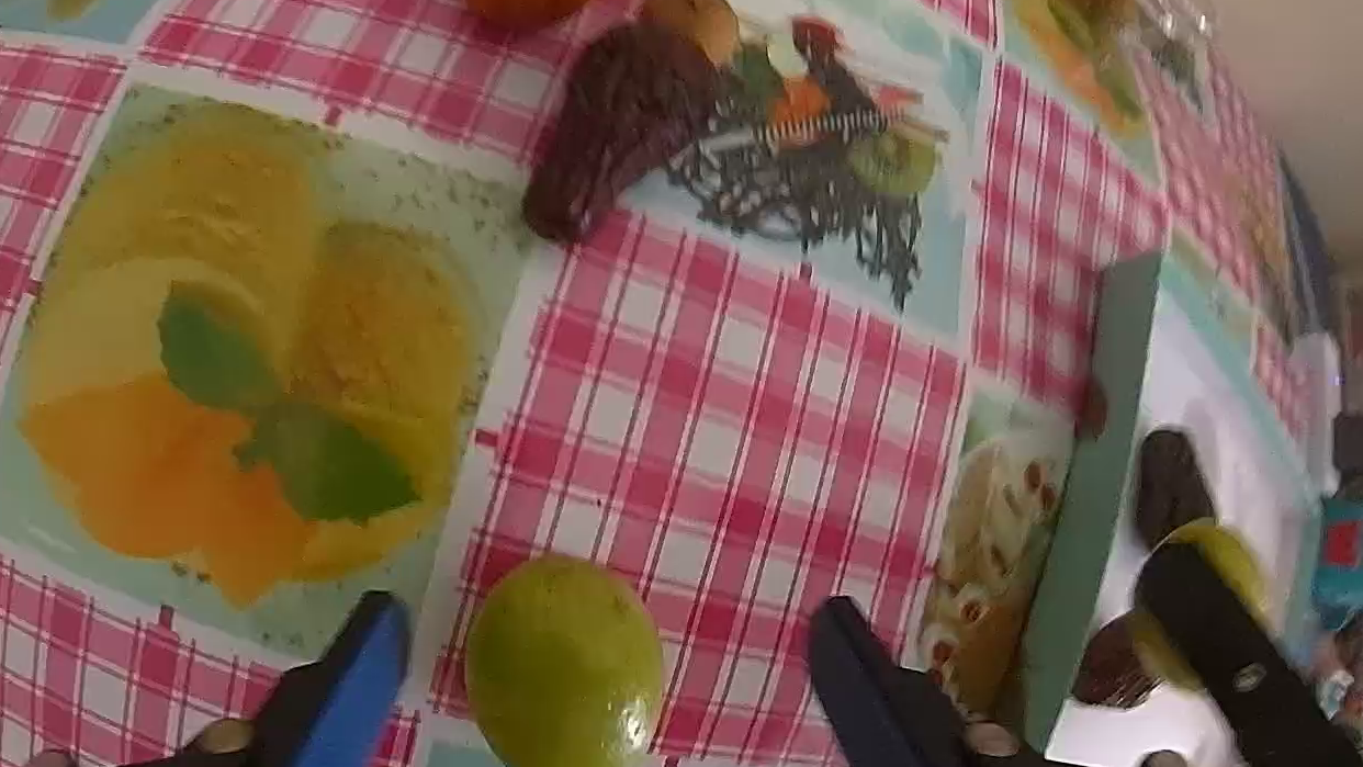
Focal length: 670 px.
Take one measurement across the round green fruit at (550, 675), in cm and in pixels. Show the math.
Actual size: about 3.7 cm
Opposite edges: (466, 675), (662, 675)
Apparent size = 662 - 466 = 196 px
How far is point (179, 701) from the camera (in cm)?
12.0
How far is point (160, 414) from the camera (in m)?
0.125
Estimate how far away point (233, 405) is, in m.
0.130
